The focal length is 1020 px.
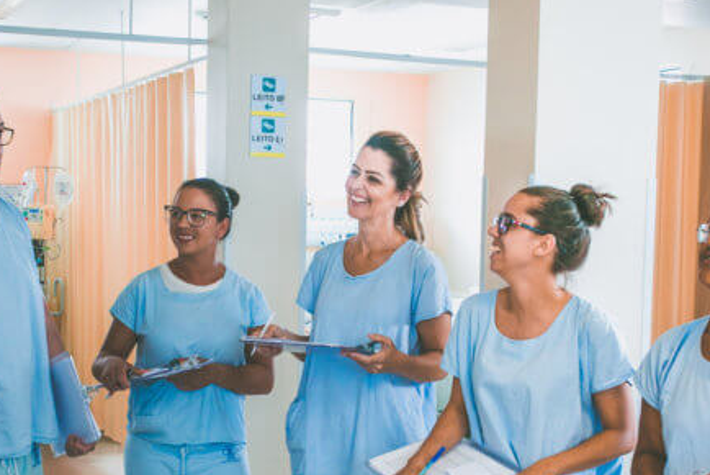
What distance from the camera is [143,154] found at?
5722mm

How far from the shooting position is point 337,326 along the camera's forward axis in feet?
9.16

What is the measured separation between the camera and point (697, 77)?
5.42 meters

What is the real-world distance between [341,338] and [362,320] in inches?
3.1

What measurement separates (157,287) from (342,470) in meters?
0.78

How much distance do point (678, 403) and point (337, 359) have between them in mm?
1014

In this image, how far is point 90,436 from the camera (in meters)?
2.52

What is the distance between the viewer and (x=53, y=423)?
2.45 m

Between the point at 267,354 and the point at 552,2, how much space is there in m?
1.25

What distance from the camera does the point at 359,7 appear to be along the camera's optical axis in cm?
620

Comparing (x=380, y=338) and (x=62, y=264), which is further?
(x=62, y=264)

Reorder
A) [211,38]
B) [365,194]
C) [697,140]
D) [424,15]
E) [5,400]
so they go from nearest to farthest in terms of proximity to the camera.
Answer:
1. [5,400]
2. [365,194]
3. [211,38]
4. [697,140]
5. [424,15]

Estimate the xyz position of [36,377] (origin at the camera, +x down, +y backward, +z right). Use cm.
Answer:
(34, -242, -77)

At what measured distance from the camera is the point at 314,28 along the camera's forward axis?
7.13 metres

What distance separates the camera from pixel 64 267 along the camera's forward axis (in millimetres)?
7067

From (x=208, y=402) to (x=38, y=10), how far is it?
14.7 feet

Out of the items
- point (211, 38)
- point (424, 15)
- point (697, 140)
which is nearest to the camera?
point (211, 38)

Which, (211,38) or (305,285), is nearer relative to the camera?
(305,285)

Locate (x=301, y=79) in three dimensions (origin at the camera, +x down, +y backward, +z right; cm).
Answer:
(-67, -440, -23)

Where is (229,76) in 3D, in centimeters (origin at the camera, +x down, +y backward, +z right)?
(-67, -428, -52)

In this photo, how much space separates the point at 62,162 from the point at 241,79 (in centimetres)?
369

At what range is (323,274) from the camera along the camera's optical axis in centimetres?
294
